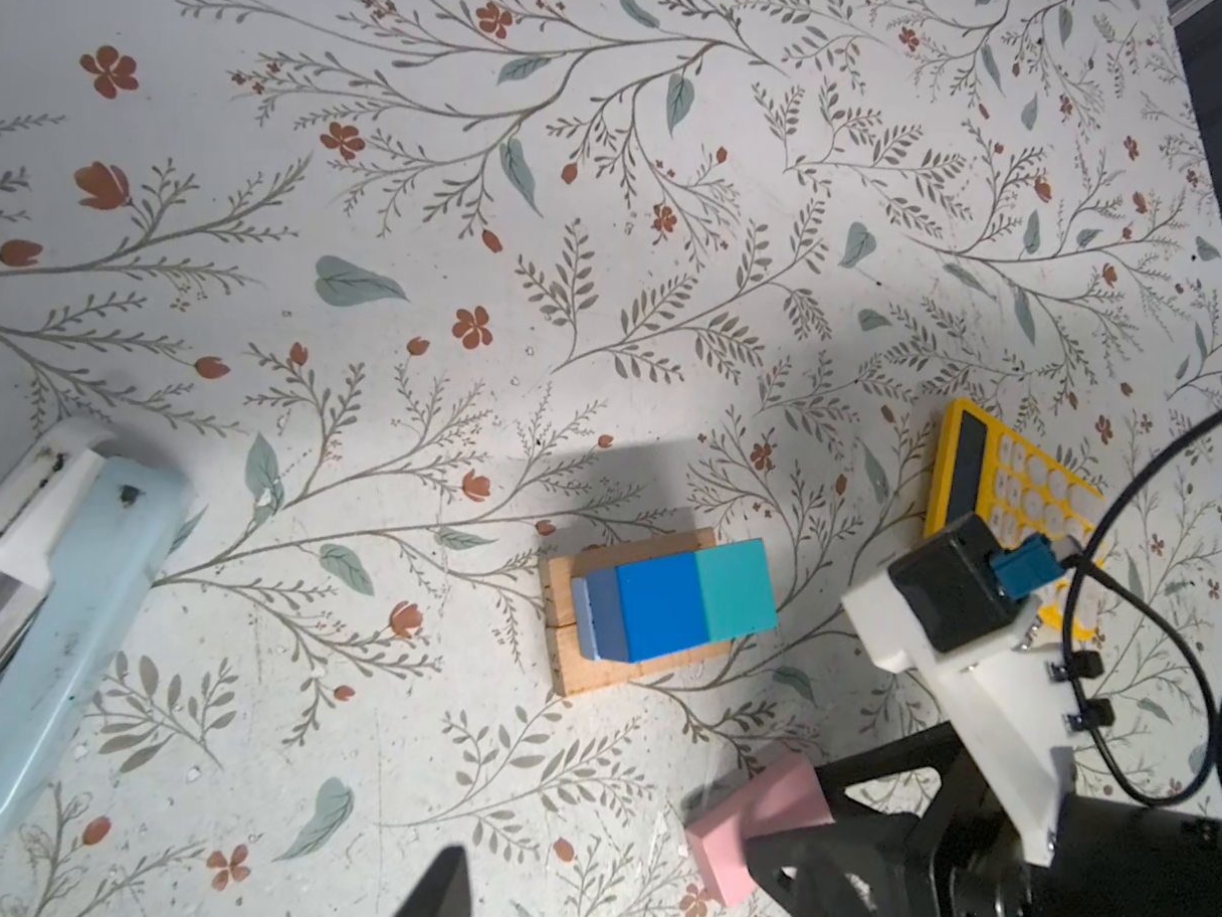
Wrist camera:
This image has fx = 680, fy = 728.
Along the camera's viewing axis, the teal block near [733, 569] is 23.7 centimeters out.
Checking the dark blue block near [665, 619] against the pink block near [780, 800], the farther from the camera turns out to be the pink block.
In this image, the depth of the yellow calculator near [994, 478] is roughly 36.1 centimeters.
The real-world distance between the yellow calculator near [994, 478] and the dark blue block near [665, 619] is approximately 23.2 centimeters.
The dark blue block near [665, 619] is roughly 2.9 centimeters across.
